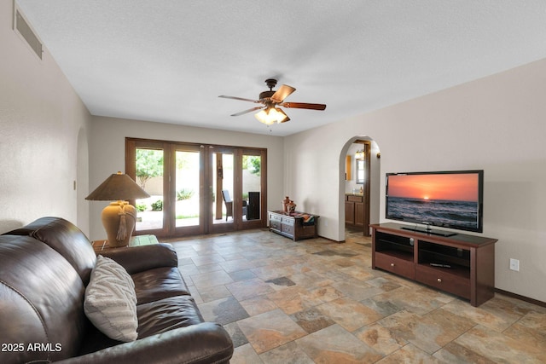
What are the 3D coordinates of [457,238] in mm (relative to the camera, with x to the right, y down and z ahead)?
(2020, 616, 2770)

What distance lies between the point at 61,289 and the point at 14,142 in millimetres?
1180

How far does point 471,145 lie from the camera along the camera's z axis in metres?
3.04

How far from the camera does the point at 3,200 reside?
5.11 feet

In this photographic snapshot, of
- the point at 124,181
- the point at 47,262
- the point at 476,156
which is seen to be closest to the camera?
the point at 47,262

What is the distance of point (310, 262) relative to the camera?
3.85m

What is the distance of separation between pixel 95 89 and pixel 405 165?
447 centimetres

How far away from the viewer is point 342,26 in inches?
78.5

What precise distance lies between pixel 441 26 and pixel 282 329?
109 inches

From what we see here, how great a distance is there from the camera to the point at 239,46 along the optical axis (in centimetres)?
228

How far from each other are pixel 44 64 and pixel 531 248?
4.98 metres

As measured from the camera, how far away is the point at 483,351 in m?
1.86

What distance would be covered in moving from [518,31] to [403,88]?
1.25 m

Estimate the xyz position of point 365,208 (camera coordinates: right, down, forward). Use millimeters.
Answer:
(2124, 607, 5812)

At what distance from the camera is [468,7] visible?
70.1 inches

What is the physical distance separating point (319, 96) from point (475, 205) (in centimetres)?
227

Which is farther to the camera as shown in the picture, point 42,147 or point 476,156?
point 476,156

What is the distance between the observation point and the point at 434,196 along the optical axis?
2996 mm

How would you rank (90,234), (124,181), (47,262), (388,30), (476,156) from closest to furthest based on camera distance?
(47,262) < (388,30) < (124,181) < (476,156) < (90,234)

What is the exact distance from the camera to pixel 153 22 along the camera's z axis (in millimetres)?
1961

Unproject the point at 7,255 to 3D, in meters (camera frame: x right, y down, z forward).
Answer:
(-1.05, 0.29, 1.00)

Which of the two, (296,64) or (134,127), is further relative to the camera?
(134,127)

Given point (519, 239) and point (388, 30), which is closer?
point (388, 30)
